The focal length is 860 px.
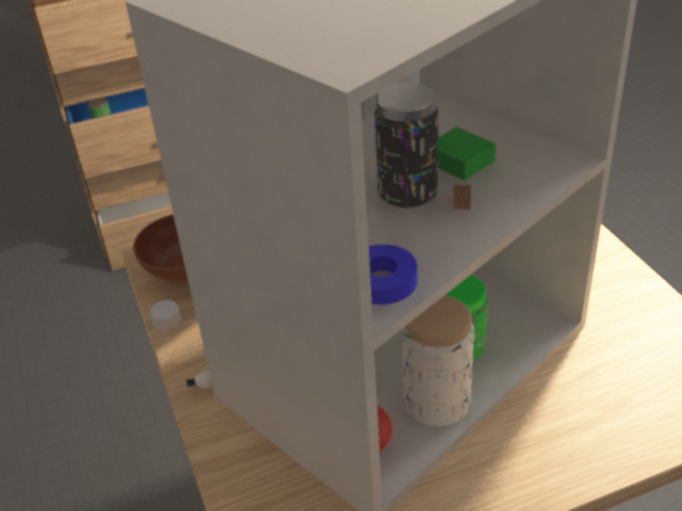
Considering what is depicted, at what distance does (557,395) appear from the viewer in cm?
109.3

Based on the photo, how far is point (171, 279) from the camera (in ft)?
4.176

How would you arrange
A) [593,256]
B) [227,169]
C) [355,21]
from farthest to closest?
1. [593,256]
2. [227,169]
3. [355,21]

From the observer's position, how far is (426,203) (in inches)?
37.86

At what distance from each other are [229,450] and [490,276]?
1.506ft

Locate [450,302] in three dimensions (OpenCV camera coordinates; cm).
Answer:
(12.6, 5.5, 99.8)

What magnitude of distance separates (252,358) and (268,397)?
56 millimetres

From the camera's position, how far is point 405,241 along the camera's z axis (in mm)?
912

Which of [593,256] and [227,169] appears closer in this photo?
[227,169]

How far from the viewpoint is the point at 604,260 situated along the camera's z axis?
4.238 ft

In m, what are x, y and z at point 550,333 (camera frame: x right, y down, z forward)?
(0.281, 0.105, 1.160)

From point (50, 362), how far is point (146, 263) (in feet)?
3.337

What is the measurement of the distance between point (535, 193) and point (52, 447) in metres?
1.437

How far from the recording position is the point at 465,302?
3.489 feet

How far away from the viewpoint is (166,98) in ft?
2.705

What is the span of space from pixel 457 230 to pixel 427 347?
140mm

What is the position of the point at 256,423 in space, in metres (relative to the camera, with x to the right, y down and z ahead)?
(-0.105, 0.208, 1.069)

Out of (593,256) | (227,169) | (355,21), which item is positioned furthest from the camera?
(593,256)

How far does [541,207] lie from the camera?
37.15 inches

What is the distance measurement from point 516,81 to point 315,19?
1.285 ft

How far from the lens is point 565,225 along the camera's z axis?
110.5cm
